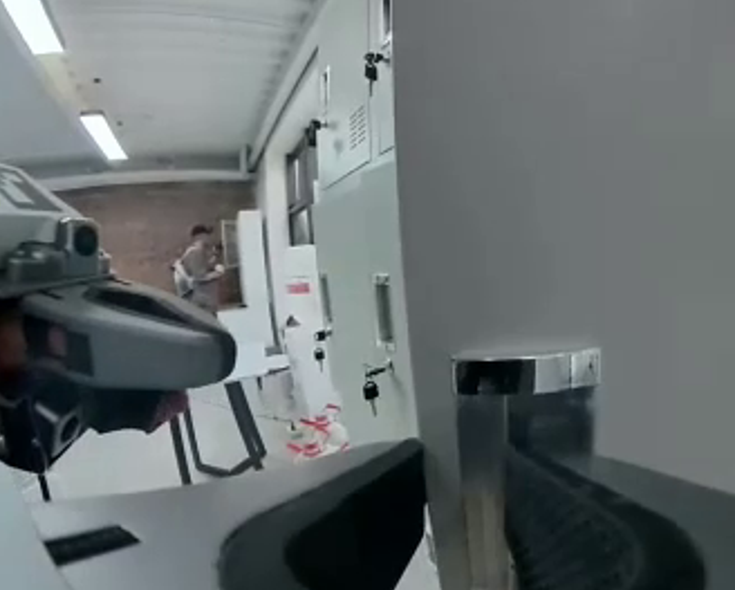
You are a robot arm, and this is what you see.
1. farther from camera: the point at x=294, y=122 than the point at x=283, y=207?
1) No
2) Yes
1) No
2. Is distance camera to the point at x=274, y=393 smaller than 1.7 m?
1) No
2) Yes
1) No
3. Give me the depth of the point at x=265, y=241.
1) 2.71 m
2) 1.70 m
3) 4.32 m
3) 4.32 m
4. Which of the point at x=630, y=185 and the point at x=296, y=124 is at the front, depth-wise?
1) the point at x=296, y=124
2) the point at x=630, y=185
2) the point at x=630, y=185
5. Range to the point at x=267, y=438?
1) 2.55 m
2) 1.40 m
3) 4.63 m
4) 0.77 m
1) 2.55 m
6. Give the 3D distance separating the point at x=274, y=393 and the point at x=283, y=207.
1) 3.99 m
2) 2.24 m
2) 2.24 m
